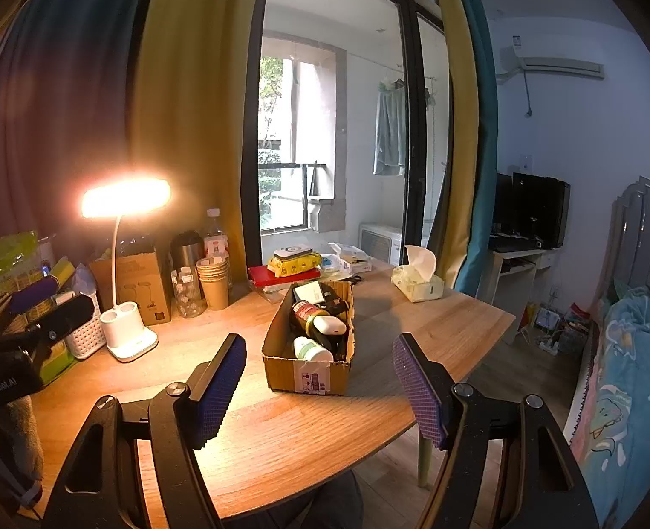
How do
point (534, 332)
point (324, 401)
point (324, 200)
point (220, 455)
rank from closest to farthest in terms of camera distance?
point (220, 455)
point (324, 401)
point (534, 332)
point (324, 200)

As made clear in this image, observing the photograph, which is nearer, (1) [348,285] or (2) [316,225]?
(1) [348,285]

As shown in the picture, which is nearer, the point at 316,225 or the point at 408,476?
the point at 408,476

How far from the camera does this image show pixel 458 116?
98.4 centimetres

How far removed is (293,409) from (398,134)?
2.016 m

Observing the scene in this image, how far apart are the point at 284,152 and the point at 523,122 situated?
2.232 m

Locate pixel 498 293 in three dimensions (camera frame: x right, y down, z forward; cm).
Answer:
(106.1, 17.3, 135.2)

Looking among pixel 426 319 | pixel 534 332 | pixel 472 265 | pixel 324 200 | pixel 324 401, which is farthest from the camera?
pixel 324 200

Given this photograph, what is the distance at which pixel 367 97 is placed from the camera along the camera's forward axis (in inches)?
83.97

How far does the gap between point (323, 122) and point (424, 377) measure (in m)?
2.609

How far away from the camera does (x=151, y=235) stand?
53.1cm

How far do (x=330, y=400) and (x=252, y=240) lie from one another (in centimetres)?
59.2

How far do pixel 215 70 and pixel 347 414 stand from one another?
0.766 m

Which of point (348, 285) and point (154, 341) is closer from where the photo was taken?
point (154, 341)

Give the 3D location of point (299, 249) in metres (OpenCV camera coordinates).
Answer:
(-0.068, -0.041, 0.702)

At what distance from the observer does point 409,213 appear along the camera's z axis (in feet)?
4.025

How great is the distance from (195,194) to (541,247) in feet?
5.669

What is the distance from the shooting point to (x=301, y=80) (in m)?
2.157

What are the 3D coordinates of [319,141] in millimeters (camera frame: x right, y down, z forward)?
(-46, -1220, 2407)

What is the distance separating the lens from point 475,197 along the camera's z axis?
1025mm

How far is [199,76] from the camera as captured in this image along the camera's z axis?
472 millimetres

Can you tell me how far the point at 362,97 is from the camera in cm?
213.7

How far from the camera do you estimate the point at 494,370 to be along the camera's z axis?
1.236 m
